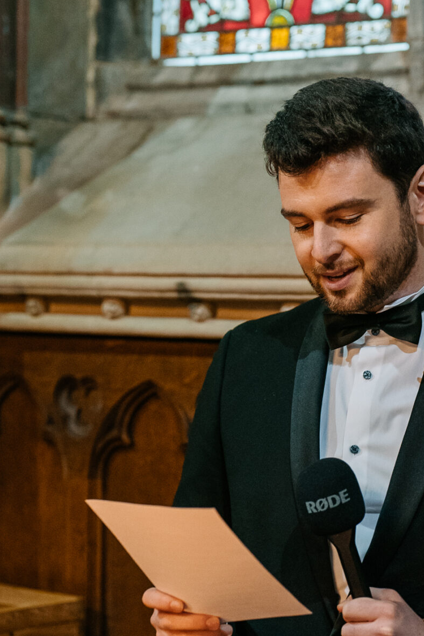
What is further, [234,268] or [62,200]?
[62,200]

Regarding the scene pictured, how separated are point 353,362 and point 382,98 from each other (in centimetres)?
37

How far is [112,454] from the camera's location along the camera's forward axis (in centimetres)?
331

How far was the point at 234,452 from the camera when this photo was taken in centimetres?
192

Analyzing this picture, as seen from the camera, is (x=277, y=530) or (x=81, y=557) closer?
(x=277, y=530)

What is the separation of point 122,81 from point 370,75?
77 cm

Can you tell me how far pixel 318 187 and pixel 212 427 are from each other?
1.35ft

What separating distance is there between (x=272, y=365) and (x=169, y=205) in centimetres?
131

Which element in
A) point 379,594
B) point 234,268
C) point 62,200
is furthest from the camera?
point 62,200

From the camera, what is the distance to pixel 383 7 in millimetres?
3232

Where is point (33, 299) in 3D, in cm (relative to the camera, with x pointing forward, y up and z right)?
(334, 5, -44)

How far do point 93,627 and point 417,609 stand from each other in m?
1.74

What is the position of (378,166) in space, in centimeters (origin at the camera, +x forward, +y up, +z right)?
(177, 20, 22)

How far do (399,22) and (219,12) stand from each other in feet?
1.80

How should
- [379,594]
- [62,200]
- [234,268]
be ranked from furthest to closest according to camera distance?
1. [62,200]
2. [234,268]
3. [379,594]

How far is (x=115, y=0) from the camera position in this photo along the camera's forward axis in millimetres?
3646

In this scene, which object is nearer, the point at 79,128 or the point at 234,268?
the point at 234,268

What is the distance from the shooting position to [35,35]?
11.7ft

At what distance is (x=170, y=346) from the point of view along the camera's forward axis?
10.4ft

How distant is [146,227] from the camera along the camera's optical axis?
3.16 m

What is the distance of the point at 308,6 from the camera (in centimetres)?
336

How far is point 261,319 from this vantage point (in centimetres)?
201

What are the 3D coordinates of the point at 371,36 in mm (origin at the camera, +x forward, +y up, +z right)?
(3243, 675, 383)
